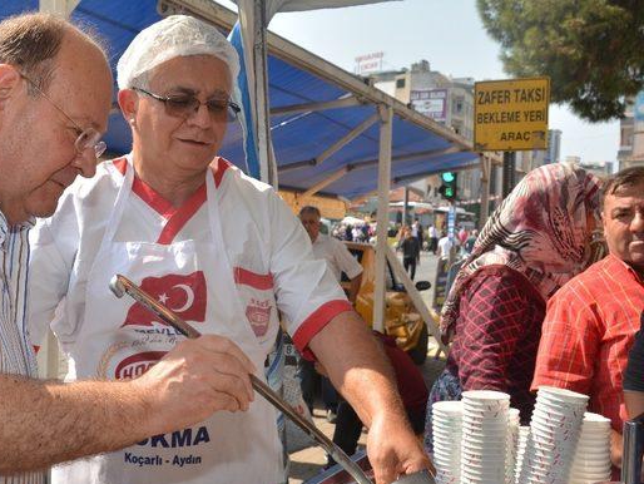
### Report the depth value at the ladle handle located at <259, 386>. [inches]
Approx. 50.6 in

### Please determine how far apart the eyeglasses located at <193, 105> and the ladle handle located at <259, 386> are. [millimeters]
Approx. 521 mm

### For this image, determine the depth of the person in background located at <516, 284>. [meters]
Approx. 2.028 m

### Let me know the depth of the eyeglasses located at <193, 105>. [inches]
Approx. 64.4 in

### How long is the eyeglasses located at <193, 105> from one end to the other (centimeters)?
Approx. 15.8 cm

